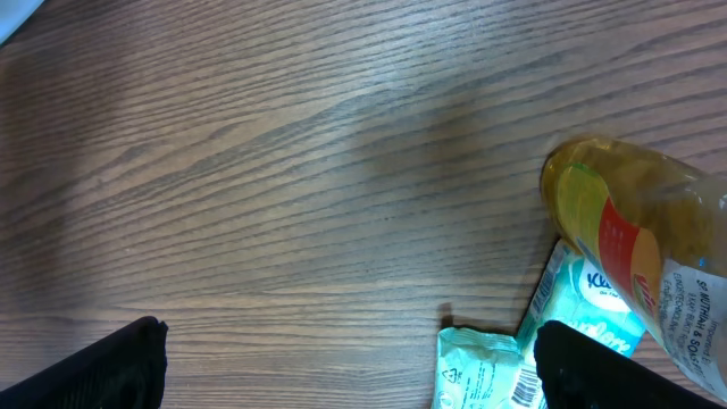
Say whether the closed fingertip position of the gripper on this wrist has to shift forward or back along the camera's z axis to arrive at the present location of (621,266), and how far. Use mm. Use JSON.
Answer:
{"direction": "forward", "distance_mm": 23}

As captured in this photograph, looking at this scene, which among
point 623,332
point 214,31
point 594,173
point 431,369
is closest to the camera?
point 594,173

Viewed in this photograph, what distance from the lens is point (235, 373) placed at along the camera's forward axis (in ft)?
0.979

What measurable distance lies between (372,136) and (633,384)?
0.571ft

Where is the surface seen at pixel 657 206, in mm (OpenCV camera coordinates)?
(87, 1, 107)

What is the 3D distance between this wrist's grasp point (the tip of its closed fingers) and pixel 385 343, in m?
0.179

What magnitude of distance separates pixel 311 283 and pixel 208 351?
117 millimetres

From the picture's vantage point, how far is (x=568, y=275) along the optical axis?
0.193 m

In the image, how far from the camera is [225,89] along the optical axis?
226 millimetres

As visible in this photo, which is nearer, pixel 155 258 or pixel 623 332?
pixel 623 332

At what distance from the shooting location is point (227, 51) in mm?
218

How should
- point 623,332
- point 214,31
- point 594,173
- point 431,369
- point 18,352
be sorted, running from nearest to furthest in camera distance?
point 594,173 < point 623,332 < point 214,31 < point 431,369 < point 18,352

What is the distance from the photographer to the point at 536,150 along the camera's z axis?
202mm

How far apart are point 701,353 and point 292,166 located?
0.200 m

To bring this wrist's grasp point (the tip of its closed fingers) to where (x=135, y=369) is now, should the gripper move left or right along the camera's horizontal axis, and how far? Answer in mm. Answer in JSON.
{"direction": "left", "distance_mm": 50}

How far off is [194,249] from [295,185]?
0.097 m

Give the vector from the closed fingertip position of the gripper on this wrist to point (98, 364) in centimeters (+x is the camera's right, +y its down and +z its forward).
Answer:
(-5.1, -0.4, -2.4)

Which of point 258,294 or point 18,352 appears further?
point 18,352

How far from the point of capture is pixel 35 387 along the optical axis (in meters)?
0.060

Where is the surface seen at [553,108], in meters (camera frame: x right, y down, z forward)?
(0.102, -0.050, 0.194)

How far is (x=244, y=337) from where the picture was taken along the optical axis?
0.285m

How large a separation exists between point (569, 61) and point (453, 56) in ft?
0.190

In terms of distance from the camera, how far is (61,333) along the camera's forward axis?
1.065 ft

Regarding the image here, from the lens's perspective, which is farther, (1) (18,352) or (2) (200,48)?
(1) (18,352)

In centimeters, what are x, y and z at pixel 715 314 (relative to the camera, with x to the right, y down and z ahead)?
(8.1, 2.5, 8.3)

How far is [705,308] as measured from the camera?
0.085m

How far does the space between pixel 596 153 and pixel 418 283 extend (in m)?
0.127
